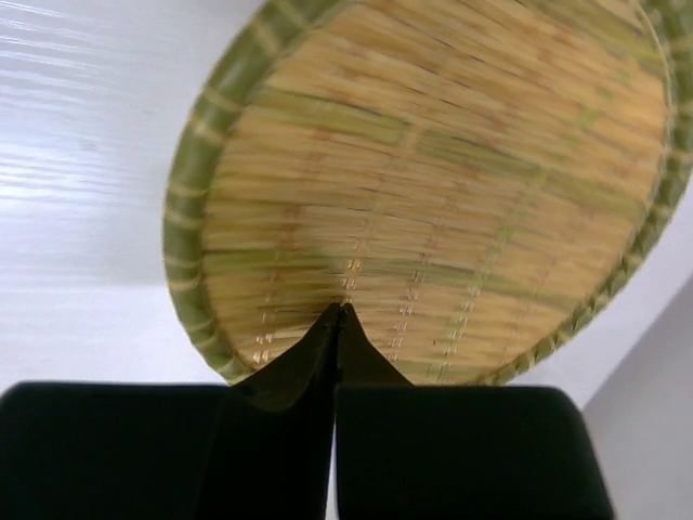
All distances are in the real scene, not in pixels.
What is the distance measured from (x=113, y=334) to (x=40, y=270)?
3.1 cm

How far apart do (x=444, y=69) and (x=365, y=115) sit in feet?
0.08

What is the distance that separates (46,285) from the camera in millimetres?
122

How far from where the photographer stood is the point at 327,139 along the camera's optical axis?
12.0 cm

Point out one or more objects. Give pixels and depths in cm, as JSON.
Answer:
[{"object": "pale disc", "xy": [433, 184], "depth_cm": 14.2}]

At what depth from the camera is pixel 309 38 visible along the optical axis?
10.2cm

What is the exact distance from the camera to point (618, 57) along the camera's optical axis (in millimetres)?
133

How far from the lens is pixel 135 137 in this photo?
10.8cm

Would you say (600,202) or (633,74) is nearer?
(633,74)

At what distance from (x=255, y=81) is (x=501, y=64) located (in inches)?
2.80

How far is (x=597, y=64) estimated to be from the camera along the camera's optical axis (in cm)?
13.2

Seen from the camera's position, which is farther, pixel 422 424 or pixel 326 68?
pixel 326 68

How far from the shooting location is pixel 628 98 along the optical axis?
0.14 meters

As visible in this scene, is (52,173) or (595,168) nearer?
(52,173)

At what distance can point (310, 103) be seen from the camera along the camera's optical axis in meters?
0.11

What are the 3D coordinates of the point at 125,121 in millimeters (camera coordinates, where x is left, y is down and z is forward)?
(58, -34, 105)

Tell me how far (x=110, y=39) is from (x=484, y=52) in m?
0.10

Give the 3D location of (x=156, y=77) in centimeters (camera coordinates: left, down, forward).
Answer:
(4.8, -4.3, 10.2)
